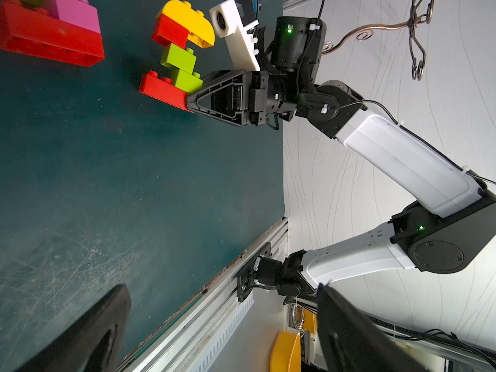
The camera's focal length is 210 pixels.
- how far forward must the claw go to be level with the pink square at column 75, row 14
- 13.7 cm
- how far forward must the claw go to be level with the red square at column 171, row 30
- 19.1 cm
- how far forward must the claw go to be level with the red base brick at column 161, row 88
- 18.0 cm
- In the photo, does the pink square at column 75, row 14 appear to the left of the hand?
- Yep
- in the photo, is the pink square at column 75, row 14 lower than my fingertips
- Nope
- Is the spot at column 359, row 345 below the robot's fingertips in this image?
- Yep
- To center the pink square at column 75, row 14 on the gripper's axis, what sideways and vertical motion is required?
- Left by 11.7 cm and up by 12.3 cm
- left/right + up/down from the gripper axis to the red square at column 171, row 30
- Left by 5.5 cm and up by 11.9 cm
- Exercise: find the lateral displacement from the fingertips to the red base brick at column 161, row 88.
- Left by 6.9 cm
